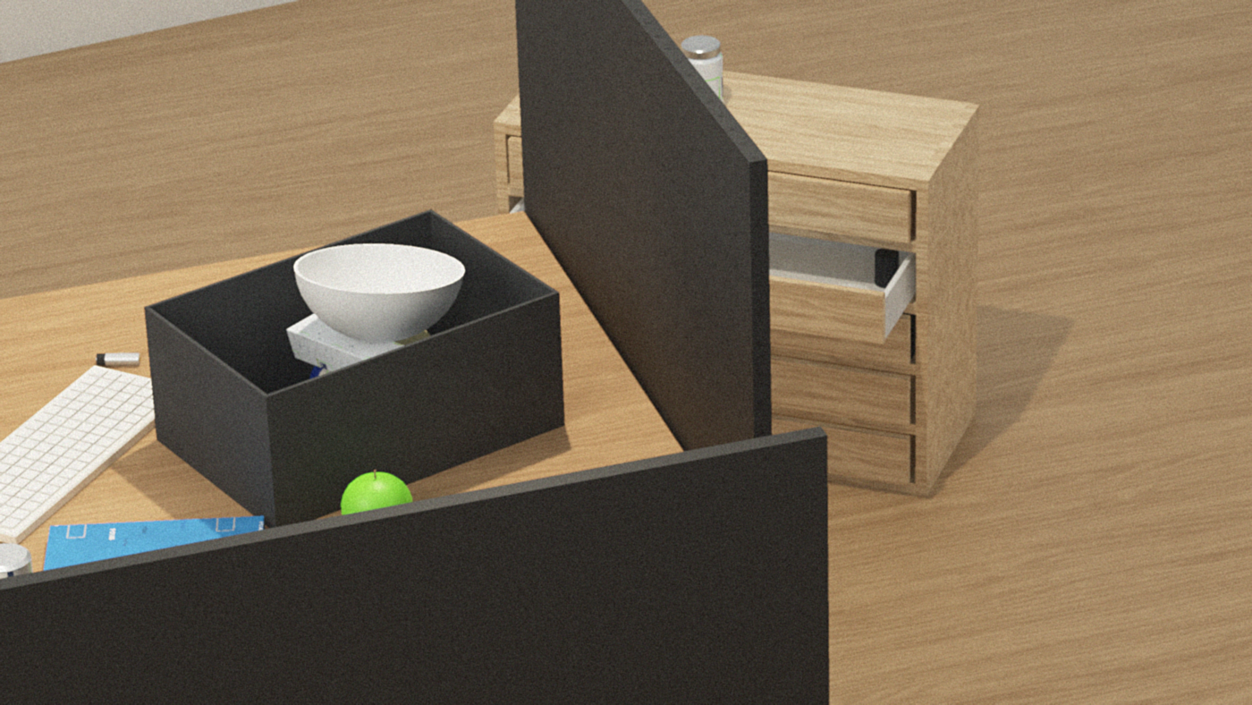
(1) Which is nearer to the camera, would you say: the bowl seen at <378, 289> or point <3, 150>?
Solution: the bowl seen at <378, 289>
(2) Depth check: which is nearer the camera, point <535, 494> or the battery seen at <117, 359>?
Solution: point <535, 494>
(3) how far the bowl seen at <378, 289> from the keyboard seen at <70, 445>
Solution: about 1.3 feet
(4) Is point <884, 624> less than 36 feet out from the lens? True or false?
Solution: true
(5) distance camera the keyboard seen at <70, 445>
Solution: about 15.8 feet
